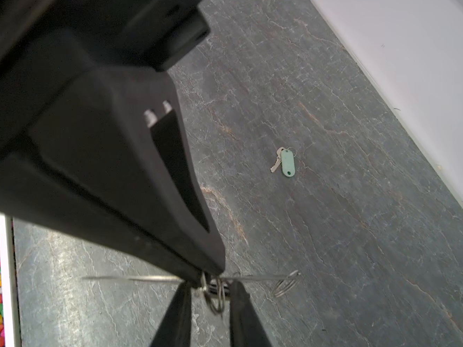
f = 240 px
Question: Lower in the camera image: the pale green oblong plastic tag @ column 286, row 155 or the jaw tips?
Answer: the jaw tips

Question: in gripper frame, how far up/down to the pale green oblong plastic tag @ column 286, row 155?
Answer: 8.6 centimetres down

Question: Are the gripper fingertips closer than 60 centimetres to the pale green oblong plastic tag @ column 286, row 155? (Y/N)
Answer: Y

